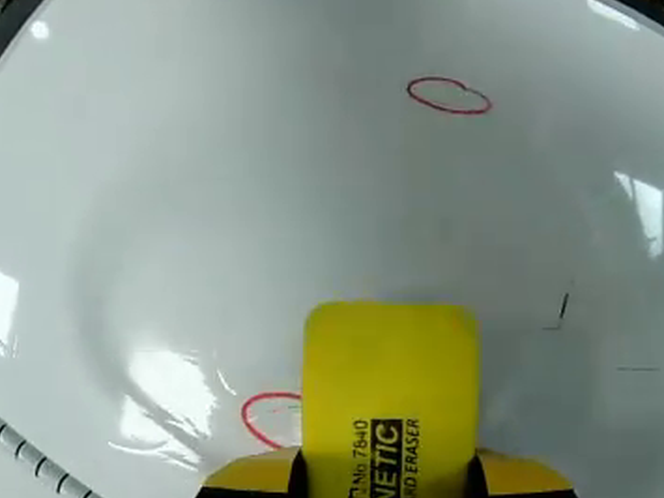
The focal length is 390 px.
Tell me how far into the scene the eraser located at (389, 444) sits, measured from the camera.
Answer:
8.5cm.
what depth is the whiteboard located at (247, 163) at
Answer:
16.9cm.
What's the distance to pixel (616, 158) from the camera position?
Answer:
15.7cm.
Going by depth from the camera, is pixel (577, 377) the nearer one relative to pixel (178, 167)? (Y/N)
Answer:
Y.
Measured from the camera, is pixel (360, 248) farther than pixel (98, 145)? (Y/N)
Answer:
N.
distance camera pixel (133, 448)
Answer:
13.9cm.
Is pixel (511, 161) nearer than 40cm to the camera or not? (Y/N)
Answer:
Y.
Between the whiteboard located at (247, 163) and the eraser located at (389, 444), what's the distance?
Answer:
12.9cm.
